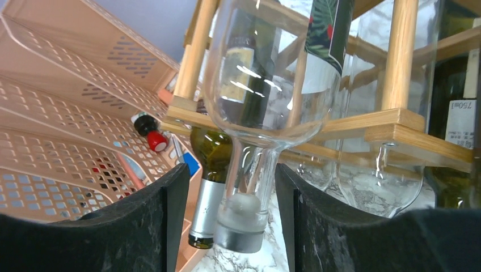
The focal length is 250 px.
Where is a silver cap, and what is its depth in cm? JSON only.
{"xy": [236, 241], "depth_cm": 15.1}
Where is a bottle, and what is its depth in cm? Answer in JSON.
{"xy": [453, 100], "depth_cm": 23.0}
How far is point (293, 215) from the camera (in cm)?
9.4
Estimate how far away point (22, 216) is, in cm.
37.3
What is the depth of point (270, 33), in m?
0.144
